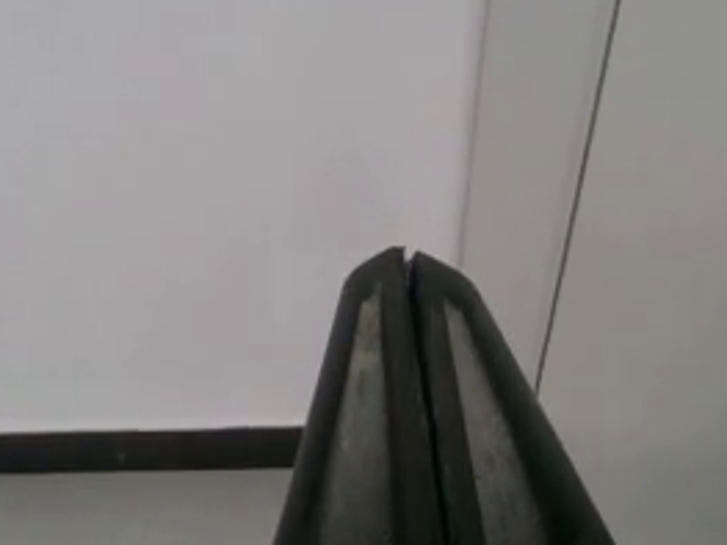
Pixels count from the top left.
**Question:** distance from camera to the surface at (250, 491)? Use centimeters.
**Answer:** Around 104.4 centimeters.

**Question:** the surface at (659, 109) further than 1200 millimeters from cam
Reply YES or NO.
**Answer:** NO

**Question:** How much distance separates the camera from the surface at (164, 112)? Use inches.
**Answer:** Roughly 31.1 inches.

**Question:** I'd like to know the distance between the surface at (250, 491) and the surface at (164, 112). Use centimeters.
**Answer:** About 47.1 centimeters.

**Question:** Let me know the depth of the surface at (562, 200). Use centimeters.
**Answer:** Depth: 53.7 centimeters.

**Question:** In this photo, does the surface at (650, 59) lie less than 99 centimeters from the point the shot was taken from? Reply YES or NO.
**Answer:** YES

